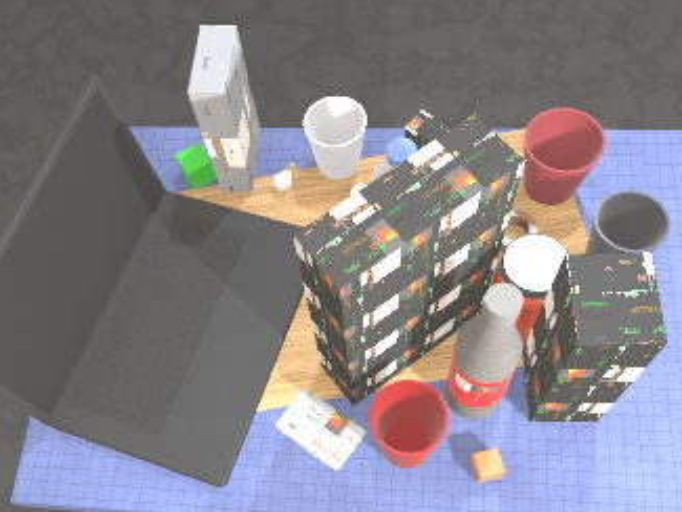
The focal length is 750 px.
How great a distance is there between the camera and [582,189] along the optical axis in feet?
3.06

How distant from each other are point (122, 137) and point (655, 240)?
1.895 ft

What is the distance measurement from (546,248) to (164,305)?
0.43m

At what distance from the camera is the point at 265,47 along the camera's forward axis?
221.4 cm

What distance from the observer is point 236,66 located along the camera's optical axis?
847mm

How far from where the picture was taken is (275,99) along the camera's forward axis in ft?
6.96

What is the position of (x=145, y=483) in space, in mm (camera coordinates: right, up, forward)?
(-210, -244, 782)

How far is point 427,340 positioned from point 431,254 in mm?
195

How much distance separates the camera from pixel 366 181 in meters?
0.95

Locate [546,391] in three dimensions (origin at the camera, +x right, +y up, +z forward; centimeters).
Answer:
(19.4, -12.8, 71.5)

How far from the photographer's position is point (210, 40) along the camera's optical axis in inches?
32.79

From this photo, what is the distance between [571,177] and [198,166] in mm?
435

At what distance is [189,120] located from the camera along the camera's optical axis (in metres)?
2.10

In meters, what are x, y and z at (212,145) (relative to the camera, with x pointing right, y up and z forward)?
(-0.147, 0.125, 0.878)

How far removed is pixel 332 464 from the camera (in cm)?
78.1

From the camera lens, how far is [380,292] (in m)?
0.62
